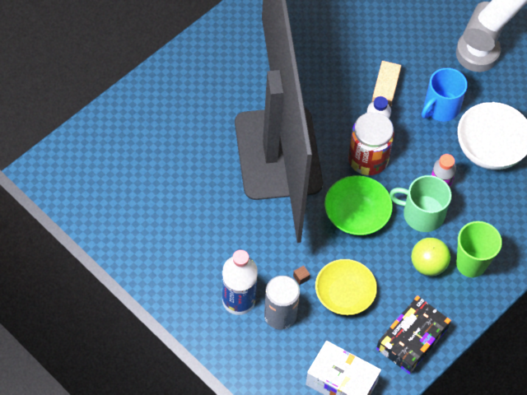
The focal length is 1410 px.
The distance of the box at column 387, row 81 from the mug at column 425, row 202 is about 0.3 metres.
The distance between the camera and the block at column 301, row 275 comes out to 2.9 metres.
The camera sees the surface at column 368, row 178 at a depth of 3.0 metres.
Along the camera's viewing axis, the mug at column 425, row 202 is 3.0 metres out.
